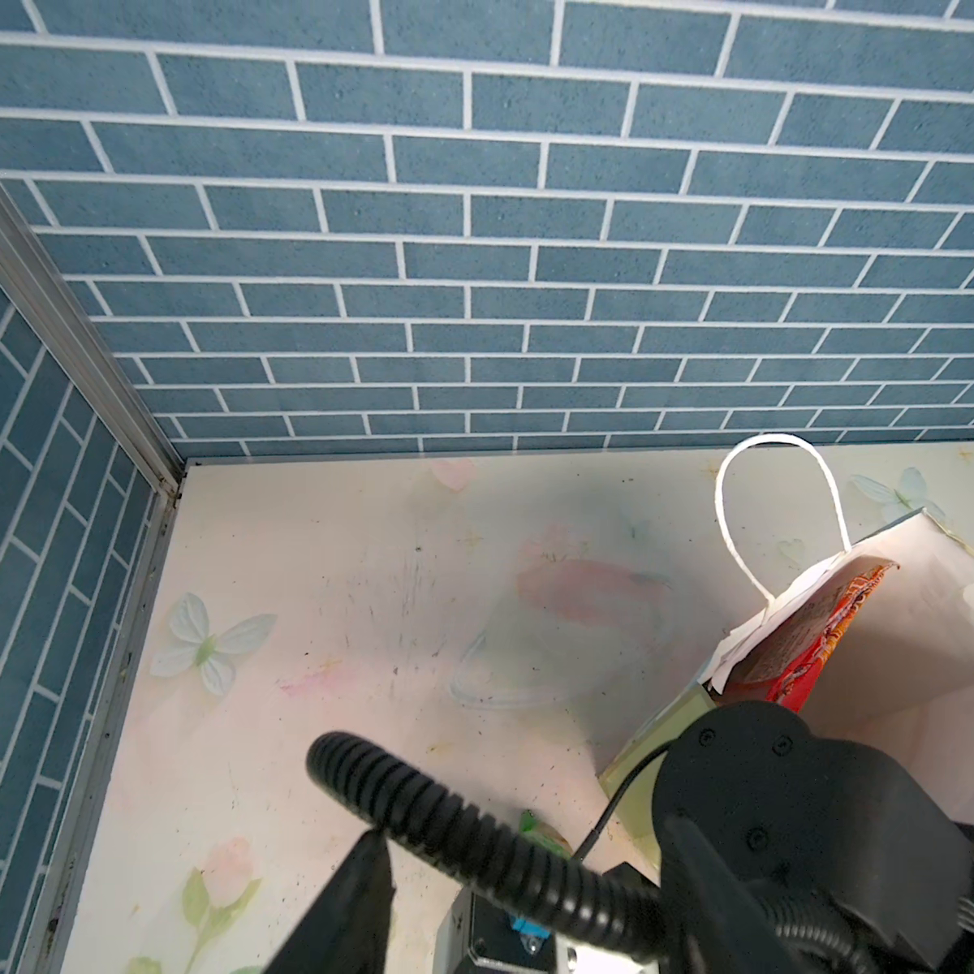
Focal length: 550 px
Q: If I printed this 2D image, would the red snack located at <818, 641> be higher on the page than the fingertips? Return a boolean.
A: True.
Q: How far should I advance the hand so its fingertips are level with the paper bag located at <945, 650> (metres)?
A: 0.247 m forward.
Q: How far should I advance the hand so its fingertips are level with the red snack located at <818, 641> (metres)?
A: 0.233 m forward.
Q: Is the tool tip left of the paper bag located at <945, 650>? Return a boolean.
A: true
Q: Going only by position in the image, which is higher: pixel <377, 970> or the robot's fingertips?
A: The robot's fingertips are higher in the image.
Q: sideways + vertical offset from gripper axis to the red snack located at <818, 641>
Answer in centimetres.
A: You'd move 19.8 cm right and 14.7 cm down.
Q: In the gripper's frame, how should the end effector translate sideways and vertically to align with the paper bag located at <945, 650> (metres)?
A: Shift 0.301 m right and 0.165 m down.
